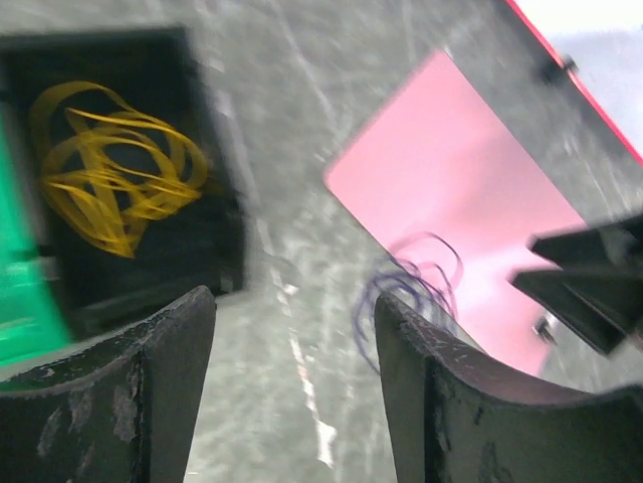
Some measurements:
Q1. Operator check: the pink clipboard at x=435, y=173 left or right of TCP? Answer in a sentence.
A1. To center on the pink clipboard at x=435, y=173, the arm must translate right.

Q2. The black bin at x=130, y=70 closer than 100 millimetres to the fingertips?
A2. no

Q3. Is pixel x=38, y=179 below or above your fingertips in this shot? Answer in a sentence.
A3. In the shot, pixel x=38, y=179 is above the fingertips.

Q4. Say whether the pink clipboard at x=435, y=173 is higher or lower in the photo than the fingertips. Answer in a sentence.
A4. In the photo, the pink clipboard at x=435, y=173 appears higher than the fingertips.

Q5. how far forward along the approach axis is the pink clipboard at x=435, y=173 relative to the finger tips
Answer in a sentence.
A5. For the fingertips to be even with the pink clipboard at x=435, y=173, the arm must advance 255 millimetres.

